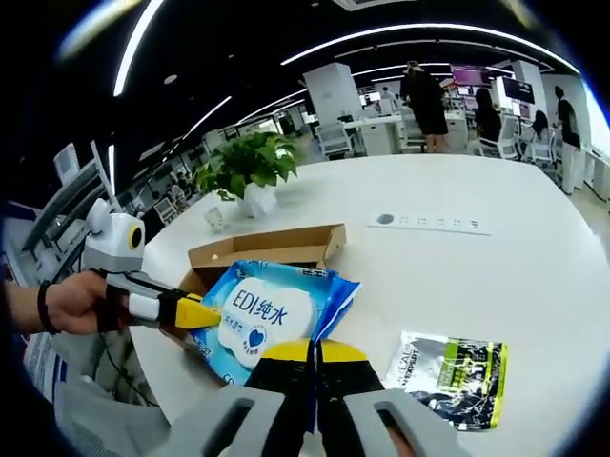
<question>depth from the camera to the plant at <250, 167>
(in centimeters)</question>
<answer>About 58.6 centimeters</answer>
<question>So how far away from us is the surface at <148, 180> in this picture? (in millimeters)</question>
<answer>About 4145 millimeters</answer>
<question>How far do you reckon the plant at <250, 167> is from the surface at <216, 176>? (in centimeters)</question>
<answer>About 11.8 centimeters</answer>
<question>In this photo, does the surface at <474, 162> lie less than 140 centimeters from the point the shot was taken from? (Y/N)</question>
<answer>Y</answer>
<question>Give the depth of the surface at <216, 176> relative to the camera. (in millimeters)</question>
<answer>About 579 millimeters</answer>
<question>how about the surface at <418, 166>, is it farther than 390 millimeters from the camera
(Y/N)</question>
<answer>Y</answer>
